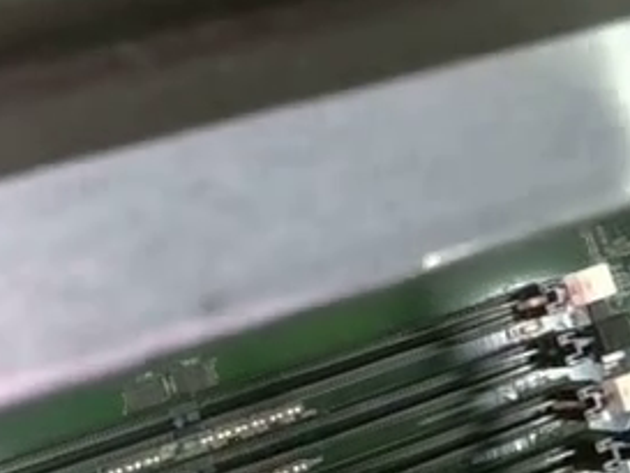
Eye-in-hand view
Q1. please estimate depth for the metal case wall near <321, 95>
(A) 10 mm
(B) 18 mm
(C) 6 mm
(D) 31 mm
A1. (D)

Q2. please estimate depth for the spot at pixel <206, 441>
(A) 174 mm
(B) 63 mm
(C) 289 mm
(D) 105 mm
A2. (A)

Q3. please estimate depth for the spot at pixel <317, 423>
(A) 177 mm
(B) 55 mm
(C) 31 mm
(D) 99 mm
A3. (A)

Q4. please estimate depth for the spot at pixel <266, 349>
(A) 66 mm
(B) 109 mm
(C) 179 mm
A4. (C)

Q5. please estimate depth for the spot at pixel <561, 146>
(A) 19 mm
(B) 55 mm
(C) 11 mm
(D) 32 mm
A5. (D)

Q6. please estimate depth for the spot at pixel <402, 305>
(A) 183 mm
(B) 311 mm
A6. (A)

